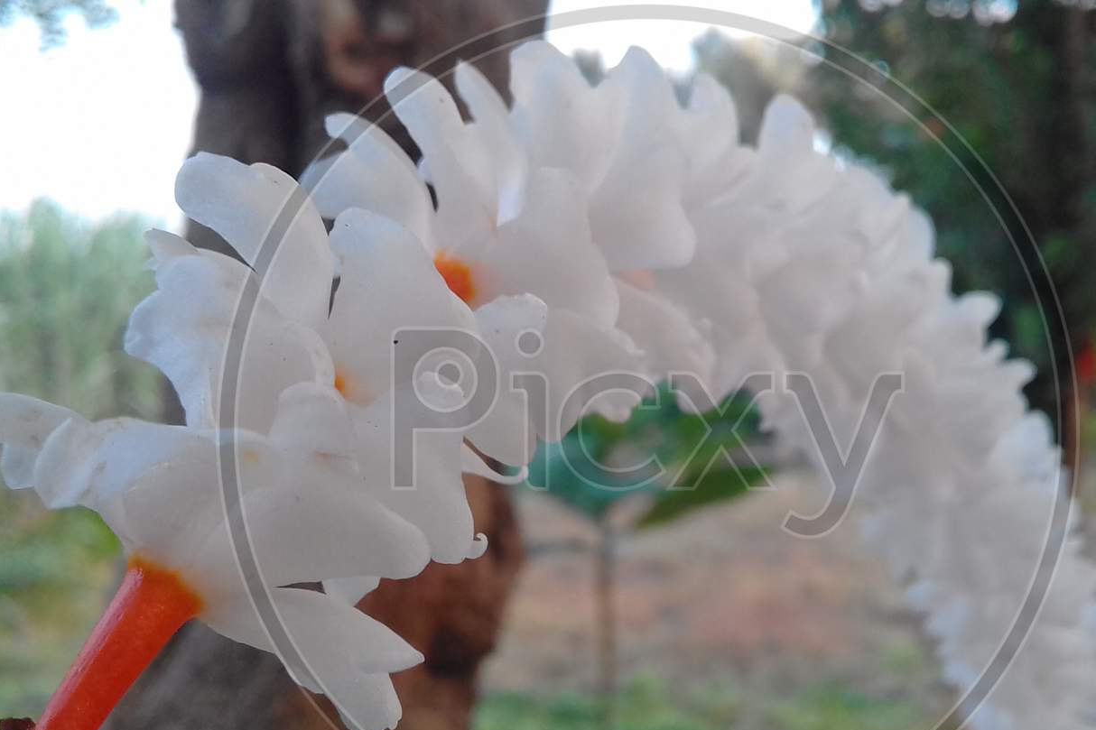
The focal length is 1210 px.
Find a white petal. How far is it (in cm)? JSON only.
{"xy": [312, 538], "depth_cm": 5.7}
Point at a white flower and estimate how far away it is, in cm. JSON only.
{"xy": [197, 531], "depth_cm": 5.6}
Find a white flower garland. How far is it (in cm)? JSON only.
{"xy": [597, 295], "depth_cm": 7.1}
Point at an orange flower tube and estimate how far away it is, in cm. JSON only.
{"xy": [106, 668], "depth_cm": 5.6}
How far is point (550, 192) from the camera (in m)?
0.070
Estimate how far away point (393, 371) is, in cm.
6.1
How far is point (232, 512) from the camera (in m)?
0.056
